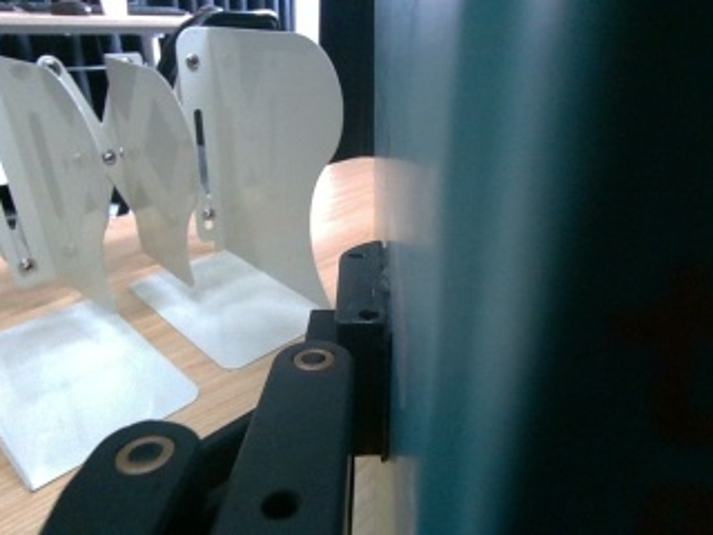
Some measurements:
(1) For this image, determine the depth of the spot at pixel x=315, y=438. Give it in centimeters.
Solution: Around 6.2 centimeters.
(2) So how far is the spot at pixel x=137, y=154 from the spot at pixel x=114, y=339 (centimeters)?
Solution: 11.7 centimeters
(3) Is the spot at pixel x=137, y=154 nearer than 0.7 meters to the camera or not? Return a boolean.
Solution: True
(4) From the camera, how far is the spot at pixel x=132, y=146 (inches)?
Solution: 12.1 inches or so.
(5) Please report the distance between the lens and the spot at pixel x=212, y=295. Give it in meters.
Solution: About 0.348 meters.
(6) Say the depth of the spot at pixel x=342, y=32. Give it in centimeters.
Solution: About 143.9 centimeters.
